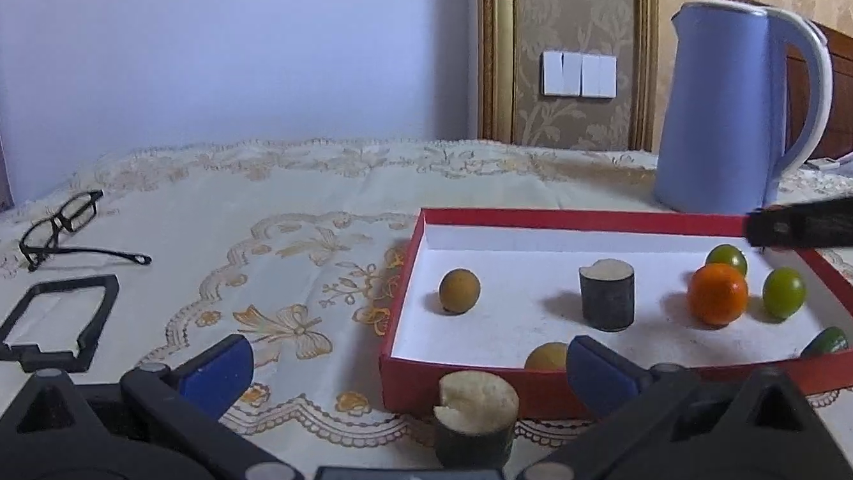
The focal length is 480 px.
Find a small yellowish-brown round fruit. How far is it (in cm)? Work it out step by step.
Position in the image: (461, 287)
Edge pixels: (459, 268), (459, 313)
Size in pixels = 313 - 268 = 45 px
Actual size ≈ 2.8 cm
Distance = focal length × actual size / size in pixels = 480 × 2.8 / 45 = 29.9 cm
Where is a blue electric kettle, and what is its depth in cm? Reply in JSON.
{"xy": [723, 157], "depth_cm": 39.6}
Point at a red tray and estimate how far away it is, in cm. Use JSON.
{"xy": [525, 255], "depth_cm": 35.4}
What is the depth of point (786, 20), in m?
0.321
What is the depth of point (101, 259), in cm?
35.9
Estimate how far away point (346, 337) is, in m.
0.267
